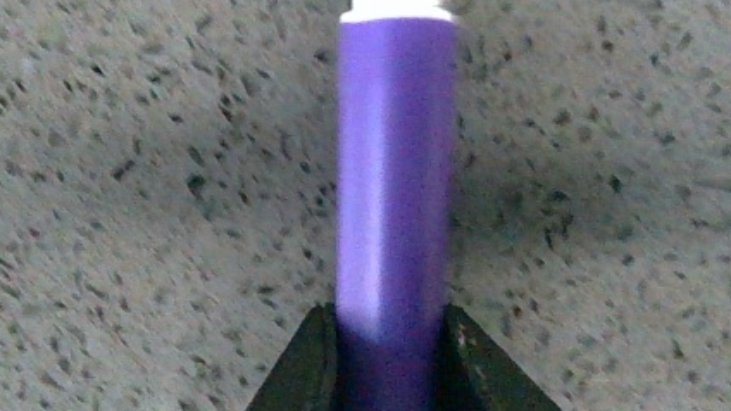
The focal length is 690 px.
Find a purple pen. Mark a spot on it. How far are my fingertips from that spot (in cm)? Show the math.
Where the fingertips would meet: pixel (375, 336), depth ≈ 10.2 cm
Purple pen: pixel (397, 35), depth ≈ 8.7 cm
Ahead = object depth - fingertip depth = 8.7 - 10.2 = -1.5 cm
Right of the fingertips ≈ 0.2 cm
Down from the fingertips ≈ -4.1 cm
Straight-line distance = √(ahead² + right² + down²) = √((-1.5)² + 0.2² + (-4.1)²) = 4.4 cm
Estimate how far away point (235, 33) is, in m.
0.100
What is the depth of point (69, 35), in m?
0.101
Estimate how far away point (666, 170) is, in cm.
10.1
